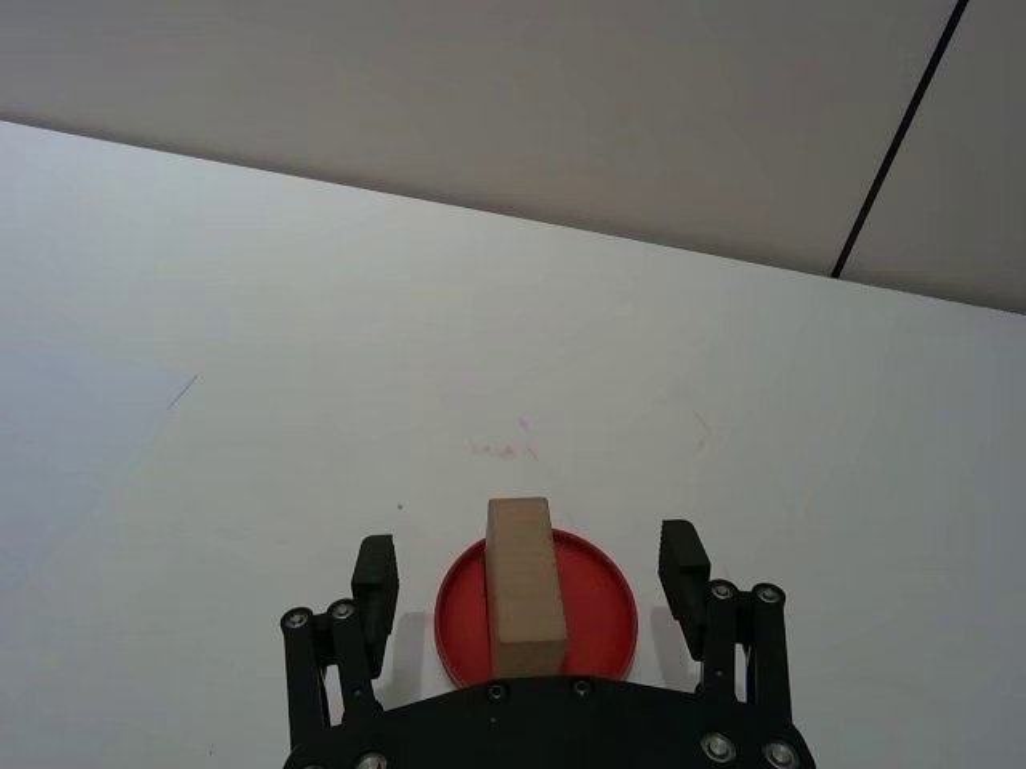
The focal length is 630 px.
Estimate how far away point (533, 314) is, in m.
0.336
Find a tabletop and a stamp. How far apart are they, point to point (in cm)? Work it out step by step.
Tabletop: at (242, 321), depth ≈ 31.5 cm
Stamp: at (523, 588), depth ≈ 17.9 cm
Offset in the image plane ≈ 16.6 cm
Depth offset = 31.5 - 17.9 = 13.6 cm
Distance = sqrt(offset in the image plane^2 + depth offset^2) = sqrt(16.6^2 + 13.6^2) = 21.5 cm
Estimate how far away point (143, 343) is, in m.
0.299
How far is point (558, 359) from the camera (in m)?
0.315
